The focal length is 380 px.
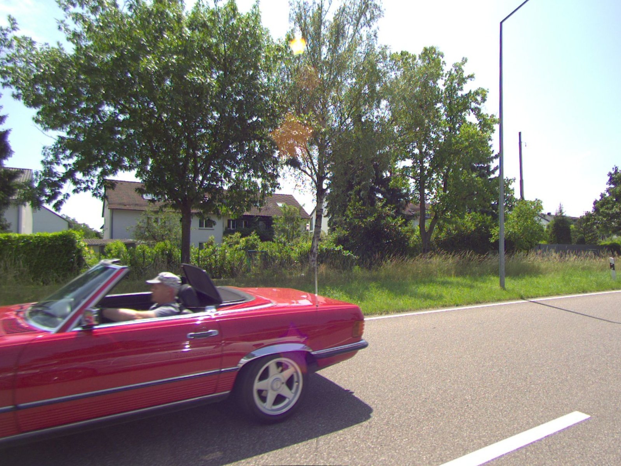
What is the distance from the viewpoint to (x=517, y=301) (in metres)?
9.70

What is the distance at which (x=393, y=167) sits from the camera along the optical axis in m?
22.4

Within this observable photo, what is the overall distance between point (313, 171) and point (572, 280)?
1048 cm

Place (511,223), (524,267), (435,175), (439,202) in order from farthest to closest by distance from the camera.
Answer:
1. (511,223)
2. (435,175)
3. (439,202)
4. (524,267)

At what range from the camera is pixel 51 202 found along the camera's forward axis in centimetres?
1172

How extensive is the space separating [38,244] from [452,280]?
586 inches

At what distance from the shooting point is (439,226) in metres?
26.9

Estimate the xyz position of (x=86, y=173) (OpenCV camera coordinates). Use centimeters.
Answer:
(-668, -170, 1135)

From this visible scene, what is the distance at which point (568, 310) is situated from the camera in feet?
28.4

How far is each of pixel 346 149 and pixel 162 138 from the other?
20.3ft

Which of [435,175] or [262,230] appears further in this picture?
[262,230]

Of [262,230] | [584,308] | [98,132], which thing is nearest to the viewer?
[584,308]

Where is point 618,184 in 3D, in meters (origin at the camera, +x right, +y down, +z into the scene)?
(28.65, -4.31, 35.77)

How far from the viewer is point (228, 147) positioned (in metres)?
11.7

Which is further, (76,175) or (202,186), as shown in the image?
(202,186)

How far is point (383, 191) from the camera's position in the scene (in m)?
26.2

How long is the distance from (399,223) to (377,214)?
1511 mm

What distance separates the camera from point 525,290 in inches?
439

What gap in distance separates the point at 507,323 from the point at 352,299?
4722 millimetres

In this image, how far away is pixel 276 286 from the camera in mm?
3587

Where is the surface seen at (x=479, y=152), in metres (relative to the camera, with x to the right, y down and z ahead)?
(8.72, -4.01, 19.78)

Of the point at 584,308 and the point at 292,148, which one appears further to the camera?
the point at 292,148

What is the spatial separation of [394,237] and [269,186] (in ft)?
29.7
